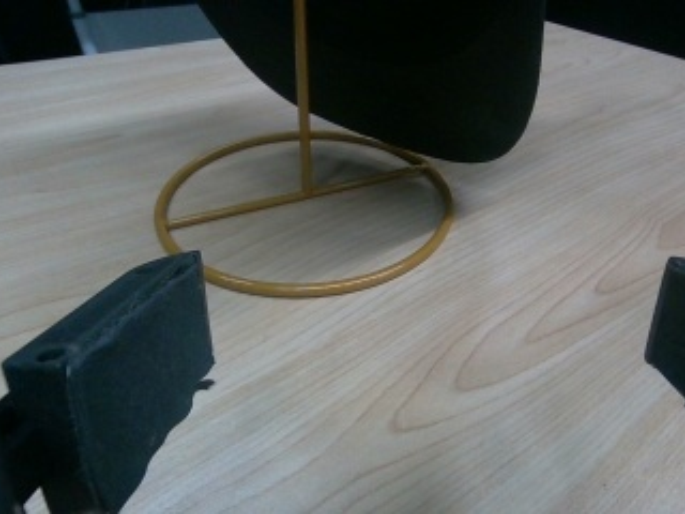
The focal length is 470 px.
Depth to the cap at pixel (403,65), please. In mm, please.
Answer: Looks like 196 mm.
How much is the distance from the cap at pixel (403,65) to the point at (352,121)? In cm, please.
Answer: About 6.1 cm apart.
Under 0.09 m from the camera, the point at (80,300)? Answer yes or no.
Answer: no
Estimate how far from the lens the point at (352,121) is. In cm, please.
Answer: The point at (352,121) sits about 25.3 cm away.
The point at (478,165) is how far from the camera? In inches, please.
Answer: The point at (478,165) sits about 11.6 in away.
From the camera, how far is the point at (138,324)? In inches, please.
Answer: The point at (138,324) sits about 2.9 in away.
